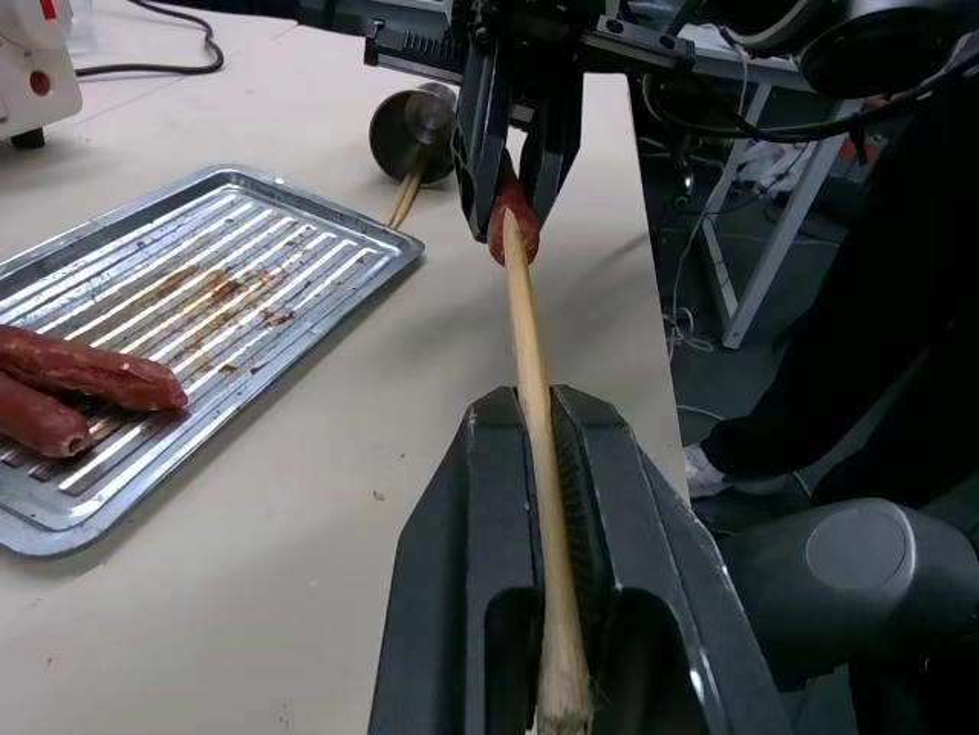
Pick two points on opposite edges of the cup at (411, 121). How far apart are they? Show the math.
True span ≈ 5.0 cm
Edge pixels: (410, 173), (413, 88)
Span in pixels = √((413 − 410)² + (173 − 88)²) = 85 px
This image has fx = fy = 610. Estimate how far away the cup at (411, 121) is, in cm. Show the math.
Depth = focal length × true span ÷ span in pixels = 610 × 5.0 ÷ 85 = 35.9 cm
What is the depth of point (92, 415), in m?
0.21
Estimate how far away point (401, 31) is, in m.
0.20
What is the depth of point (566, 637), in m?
0.07
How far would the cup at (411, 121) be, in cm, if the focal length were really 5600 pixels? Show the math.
Depth = focal length × true span ÷ span in pixels = 5600 × 5.0 ÷ 85 = 329.4 cm
